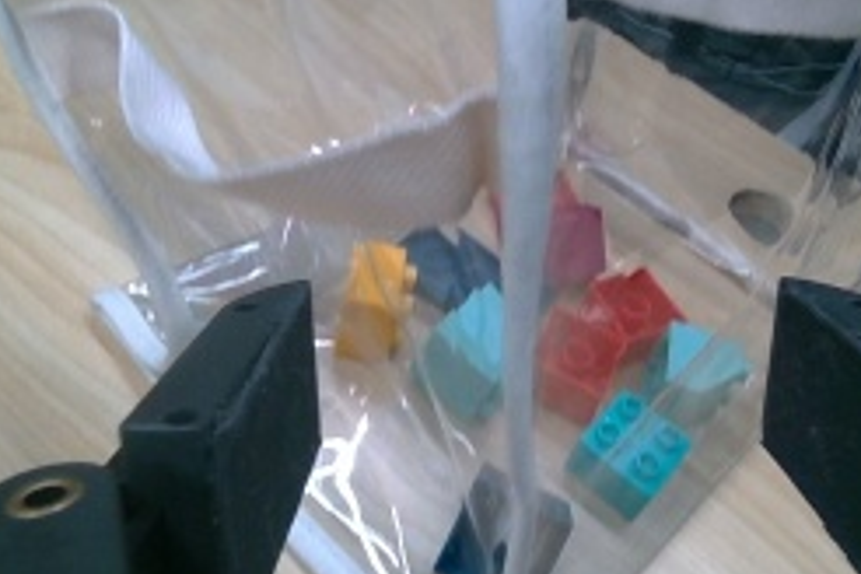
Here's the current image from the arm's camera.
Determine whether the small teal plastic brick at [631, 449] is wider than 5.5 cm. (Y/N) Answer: N.
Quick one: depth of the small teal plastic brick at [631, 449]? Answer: From the viewpoint of this photo, the small teal plastic brick at [631, 449] is 26.3 cm away.
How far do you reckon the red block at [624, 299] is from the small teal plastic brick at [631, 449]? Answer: Going straight from the red block at [624, 299] to the small teal plastic brick at [631, 449] covers 7.0 cm.
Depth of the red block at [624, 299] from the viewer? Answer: The red block at [624, 299] lies at roughly 31.1 cm from the camera.
